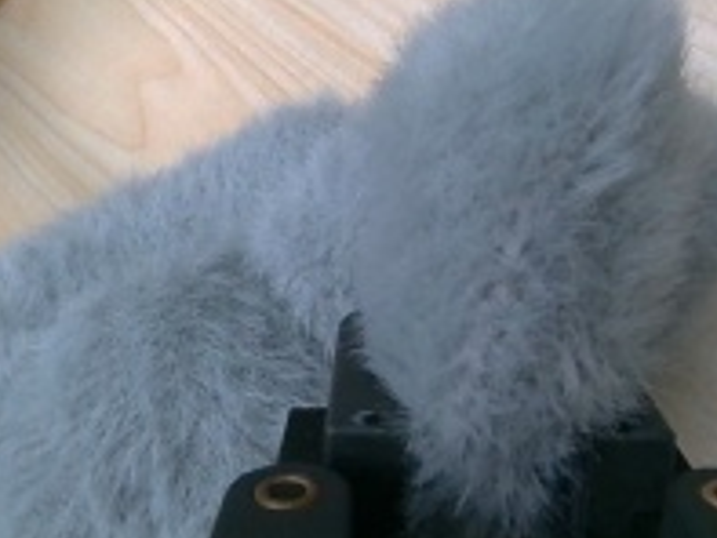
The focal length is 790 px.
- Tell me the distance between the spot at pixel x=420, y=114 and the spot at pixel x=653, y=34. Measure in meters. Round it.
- I'd say 0.03 m.
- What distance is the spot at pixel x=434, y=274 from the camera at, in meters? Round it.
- Around 0.08 m.
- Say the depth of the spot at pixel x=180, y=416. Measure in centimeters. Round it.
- 14 cm.
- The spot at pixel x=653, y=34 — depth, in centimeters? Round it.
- It's 9 cm away.
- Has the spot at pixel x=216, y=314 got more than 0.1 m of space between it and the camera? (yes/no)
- Yes
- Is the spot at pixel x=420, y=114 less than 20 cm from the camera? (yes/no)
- Yes
